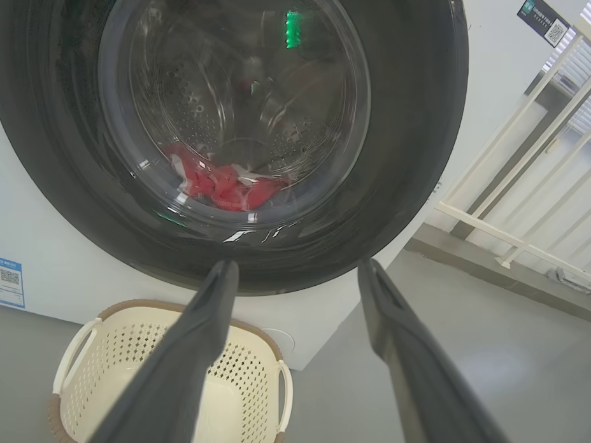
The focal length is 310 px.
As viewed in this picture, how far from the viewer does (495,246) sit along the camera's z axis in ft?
5.239

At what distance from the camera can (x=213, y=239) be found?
425 mm

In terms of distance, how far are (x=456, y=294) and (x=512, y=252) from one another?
0.522 metres

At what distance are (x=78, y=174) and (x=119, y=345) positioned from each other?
29.8 centimetres

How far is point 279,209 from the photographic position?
1.463 ft

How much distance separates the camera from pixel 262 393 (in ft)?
1.626

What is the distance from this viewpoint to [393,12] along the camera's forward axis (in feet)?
0.932

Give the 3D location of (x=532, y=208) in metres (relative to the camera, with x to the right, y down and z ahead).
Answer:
(1.178, -0.065, 1.495)

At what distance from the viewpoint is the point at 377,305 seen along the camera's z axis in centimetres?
7.7

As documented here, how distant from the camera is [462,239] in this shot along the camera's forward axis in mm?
1622

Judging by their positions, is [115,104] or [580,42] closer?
[115,104]

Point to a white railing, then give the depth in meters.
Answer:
(558, 154), 1.370 meters

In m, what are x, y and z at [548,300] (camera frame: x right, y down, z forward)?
(1.336, 0.415, 1.551)

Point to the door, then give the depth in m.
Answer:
(48, 154), 0.333 m

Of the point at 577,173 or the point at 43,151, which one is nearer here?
the point at 43,151

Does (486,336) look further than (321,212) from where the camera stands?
Yes

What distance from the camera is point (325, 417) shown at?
59.9 centimetres

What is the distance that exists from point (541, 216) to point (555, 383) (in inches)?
32.31

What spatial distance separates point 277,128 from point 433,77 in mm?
200
